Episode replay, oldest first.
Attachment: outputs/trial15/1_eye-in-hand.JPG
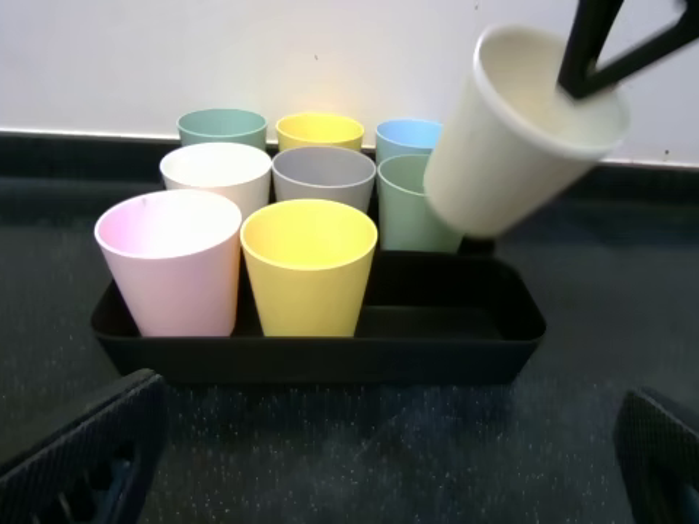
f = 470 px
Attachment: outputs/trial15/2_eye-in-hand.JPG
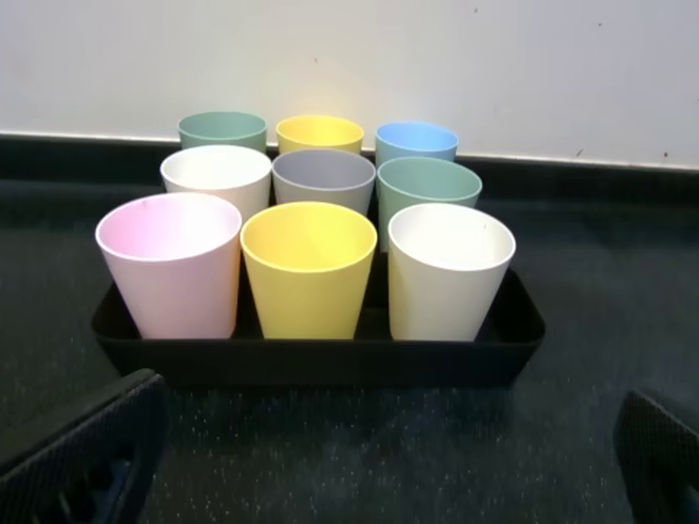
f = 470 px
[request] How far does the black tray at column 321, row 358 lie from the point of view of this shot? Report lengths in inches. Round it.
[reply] 11
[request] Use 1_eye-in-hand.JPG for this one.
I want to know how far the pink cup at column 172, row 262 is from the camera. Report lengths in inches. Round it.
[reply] 9
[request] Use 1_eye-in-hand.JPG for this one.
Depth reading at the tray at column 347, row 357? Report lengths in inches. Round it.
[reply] 11
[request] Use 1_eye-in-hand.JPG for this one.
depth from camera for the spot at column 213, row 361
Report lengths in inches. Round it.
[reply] 10
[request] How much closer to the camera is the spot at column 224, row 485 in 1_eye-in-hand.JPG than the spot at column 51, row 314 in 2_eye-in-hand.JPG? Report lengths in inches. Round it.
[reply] 4
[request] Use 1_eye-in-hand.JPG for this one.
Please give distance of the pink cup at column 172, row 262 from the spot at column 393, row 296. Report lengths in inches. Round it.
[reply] 6
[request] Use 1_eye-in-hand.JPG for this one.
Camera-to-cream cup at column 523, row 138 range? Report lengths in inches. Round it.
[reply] 7
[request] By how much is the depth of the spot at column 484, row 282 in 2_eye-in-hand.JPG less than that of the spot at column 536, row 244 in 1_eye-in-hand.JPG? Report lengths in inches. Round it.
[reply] 7
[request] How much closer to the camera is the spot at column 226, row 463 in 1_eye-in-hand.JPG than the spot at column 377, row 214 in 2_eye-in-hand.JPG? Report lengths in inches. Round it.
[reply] 5
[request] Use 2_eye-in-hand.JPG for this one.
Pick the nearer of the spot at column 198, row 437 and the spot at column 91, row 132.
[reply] spot at column 198, row 437
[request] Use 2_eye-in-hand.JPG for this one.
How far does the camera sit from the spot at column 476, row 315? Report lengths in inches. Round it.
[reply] 11
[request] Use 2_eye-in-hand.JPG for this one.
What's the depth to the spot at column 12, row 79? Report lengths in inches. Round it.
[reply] 17
